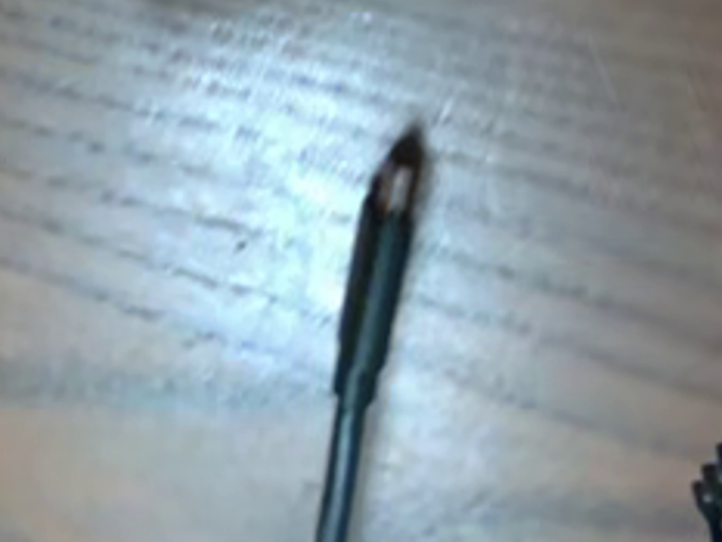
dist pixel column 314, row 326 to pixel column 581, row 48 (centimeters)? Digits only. 5.9
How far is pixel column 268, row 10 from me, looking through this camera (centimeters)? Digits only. 13.5
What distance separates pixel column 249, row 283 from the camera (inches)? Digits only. 6.3
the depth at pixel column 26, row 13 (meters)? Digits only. 0.139
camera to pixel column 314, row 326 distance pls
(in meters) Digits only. 0.162
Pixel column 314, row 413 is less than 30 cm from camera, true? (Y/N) Y
